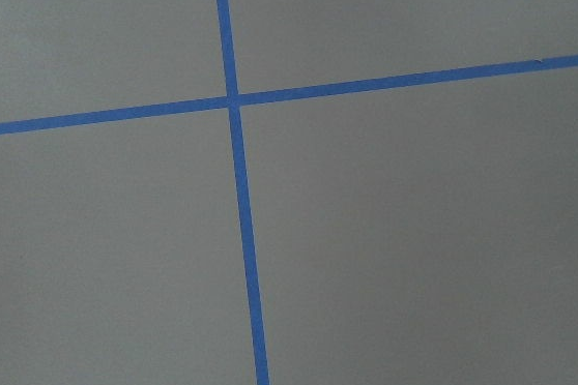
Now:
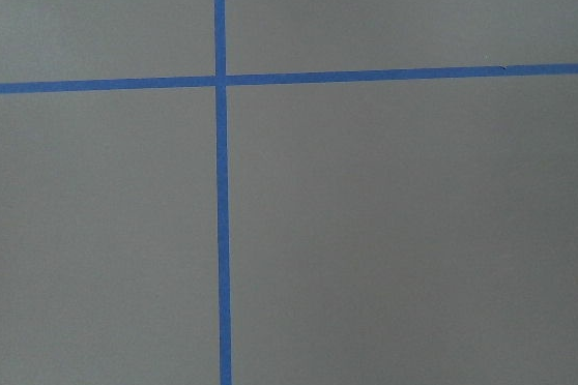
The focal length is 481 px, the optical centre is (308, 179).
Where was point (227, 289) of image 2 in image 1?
[260, 327]
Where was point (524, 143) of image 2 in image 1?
[569, 143]
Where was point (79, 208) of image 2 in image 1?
[93, 253]
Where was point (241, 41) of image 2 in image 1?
[252, 56]
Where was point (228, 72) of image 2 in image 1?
[240, 92]
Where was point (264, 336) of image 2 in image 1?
[305, 375]
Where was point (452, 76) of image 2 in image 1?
[485, 75]
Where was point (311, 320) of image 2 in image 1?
[353, 354]
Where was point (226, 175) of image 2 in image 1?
[248, 204]
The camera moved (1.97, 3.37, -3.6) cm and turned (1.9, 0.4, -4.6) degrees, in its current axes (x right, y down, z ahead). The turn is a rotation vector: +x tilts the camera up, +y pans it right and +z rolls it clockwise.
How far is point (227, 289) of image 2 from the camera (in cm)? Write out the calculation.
Match in image 1: (260, 327)
Lens distortion: small
Without the rotation = (260, 327) rotated by (-1.9, -0.4, 4.6) degrees = (244, 340)
Parallax in y = 340 - 289 = 51 px
Pixels from centre = 340 - 179 = 161 px
Depth = (focal length · move down - pixels from centre · move ahead) / parallax = (481 · 3.37 - 161 · (-3.6)) / 51 = (1620.97 - (-579.6)) / 51 = 2200.57 / 51 = 43.1 cm
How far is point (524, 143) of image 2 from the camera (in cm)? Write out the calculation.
Match in image 1: (569, 143)
Lens distortion: small
Without the rotation = (569, 143) rotated by (-1.9, -0.4, 4.6) degrees = (566, 180)
Parallax in x = 566 - 524 = 42 px
Pixels from centre = 566 - 308 = 258 px
Depth = (focal length · move right - pixels from centre · move ahead) / parallax = (481 · 1.97 - 258 · (-3.6)) / 42 = (947.57 - (-928.8)) / 42 = 1876.37 / 42 = 44.7 cm
